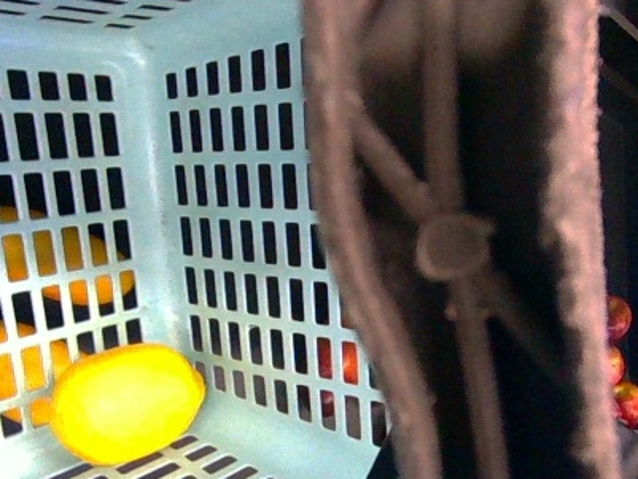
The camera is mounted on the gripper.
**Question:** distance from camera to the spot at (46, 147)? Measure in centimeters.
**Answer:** around 31.5 centimeters

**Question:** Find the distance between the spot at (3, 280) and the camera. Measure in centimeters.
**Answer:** around 30.1 centimeters

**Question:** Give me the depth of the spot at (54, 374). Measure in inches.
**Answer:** around 12.6 inches

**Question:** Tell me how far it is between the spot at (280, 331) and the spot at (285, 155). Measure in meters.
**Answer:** around 0.088 meters

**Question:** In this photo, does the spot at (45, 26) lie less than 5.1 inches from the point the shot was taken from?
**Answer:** no

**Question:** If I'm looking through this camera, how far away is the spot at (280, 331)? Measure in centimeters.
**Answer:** around 31.8 centimeters

